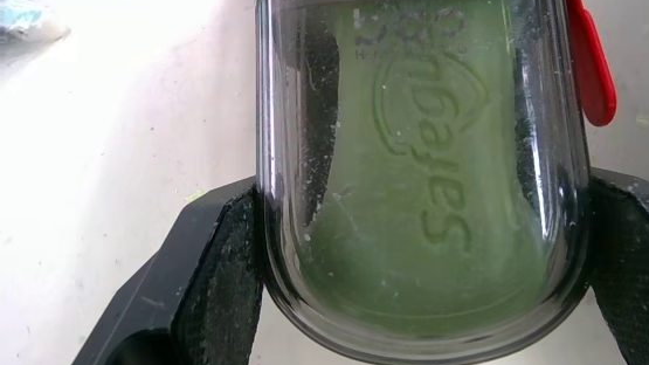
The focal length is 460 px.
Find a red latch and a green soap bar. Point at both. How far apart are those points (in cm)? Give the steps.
Red latch: pixel (593, 77), depth ~ 9.0 cm
Green soap bar: pixel (422, 245), depth ~ 8.1 cm
Offset in the image plane ~ 4.6 cm
Depth offset = 9.0 - 8.1 = 0.9 cm
Straight-line distance = sqrt(offset in the image plane**2 + depth offset**2) = sqrt(4.6**2 + 0.9**2) = 4.7 cm
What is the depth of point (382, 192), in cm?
8.2
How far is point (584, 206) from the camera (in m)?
0.083
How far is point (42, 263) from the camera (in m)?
0.210
